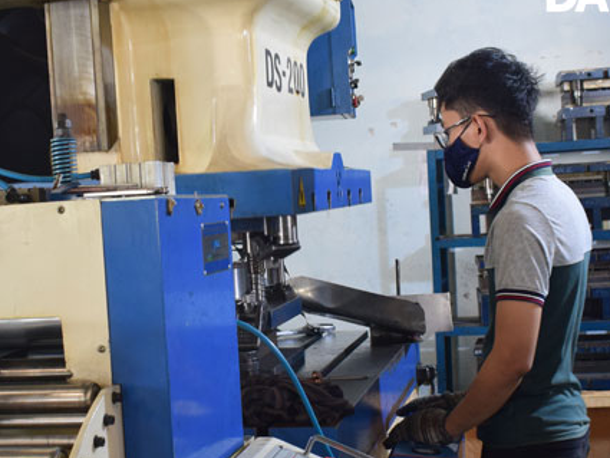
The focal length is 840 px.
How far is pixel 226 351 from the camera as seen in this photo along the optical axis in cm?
111

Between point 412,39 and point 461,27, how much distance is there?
0.78 feet

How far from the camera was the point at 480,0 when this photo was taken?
4066mm

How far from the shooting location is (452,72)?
1524mm

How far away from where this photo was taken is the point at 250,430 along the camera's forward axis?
147 centimetres

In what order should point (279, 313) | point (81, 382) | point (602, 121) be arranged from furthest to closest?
point (602, 121) > point (279, 313) > point (81, 382)

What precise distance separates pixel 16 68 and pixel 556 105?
2.98m

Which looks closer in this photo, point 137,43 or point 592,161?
point 137,43

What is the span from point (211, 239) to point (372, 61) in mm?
3262

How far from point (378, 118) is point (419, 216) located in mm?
527

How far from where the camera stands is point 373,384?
5.89 ft

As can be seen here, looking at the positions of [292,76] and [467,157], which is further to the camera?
[292,76]

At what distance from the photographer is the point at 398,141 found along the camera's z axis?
4176 millimetres

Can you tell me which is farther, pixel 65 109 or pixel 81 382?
pixel 65 109

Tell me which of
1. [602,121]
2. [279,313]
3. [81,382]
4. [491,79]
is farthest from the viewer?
[602,121]

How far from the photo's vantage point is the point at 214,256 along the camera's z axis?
1.07 m

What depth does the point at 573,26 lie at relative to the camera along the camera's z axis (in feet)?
13.1

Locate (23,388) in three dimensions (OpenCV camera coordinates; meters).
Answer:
(-0.31, 0.17, 0.91)

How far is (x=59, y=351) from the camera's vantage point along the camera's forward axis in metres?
1.03

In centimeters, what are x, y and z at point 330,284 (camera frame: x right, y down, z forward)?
(7, 15, 227)

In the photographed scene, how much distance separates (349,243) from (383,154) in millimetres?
476

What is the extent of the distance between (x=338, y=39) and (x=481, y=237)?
1.74m

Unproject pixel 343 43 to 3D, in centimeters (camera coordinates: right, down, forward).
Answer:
(10, -49, 222)
